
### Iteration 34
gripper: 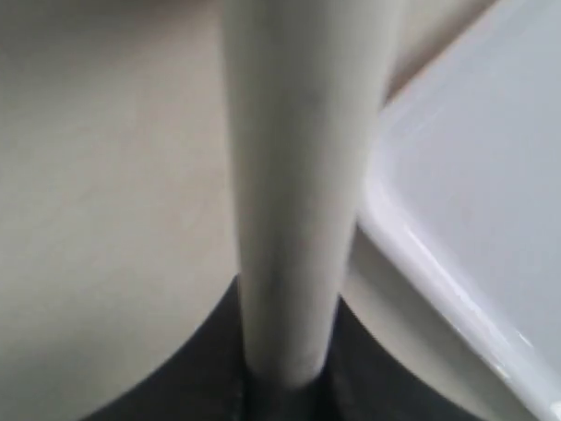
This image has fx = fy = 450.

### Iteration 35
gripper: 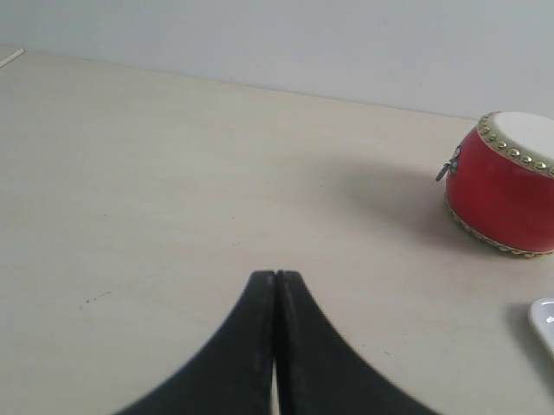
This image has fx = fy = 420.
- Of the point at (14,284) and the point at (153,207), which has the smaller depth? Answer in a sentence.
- Looking at the point at (14,284) and the point at (153,207), what sits nearer the lens is the point at (14,284).
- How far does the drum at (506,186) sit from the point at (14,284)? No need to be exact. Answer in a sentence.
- From the point at (14,284) to the drum at (506,186) it is 0.42 m.
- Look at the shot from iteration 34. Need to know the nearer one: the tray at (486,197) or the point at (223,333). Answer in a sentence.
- The tray at (486,197) and the point at (223,333) differ in depth, and the closer of them is the point at (223,333).
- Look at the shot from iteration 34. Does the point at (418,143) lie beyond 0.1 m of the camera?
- Yes.
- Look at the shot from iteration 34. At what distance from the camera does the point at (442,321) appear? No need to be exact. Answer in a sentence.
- The range from the camera to the point at (442,321) is 0.19 m.
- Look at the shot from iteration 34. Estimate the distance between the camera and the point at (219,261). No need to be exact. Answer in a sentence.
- Measured from the camera, the point at (219,261) is 0.17 m away.
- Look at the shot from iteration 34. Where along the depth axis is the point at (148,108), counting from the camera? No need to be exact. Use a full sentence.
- The camera's distance to the point at (148,108) comes out to 0.15 m.
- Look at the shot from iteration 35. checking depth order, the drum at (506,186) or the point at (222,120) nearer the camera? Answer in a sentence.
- Looking at the drum at (506,186) and the point at (222,120), the camera sits closer to the drum at (506,186).
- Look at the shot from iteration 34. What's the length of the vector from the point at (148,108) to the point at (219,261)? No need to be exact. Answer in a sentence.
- The Euclidean distance from the point at (148,108) to the point at (219,261) measures 0.06 m.
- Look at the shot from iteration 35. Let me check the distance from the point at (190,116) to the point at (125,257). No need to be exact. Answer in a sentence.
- The straight-line distance between the point at (190,116) and the point at (125,257) is 0.26 m.
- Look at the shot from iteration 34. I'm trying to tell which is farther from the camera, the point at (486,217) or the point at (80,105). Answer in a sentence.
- Of the point at (486,217) and the point at (80,105), the one with the larger depth is the point at (486,217).
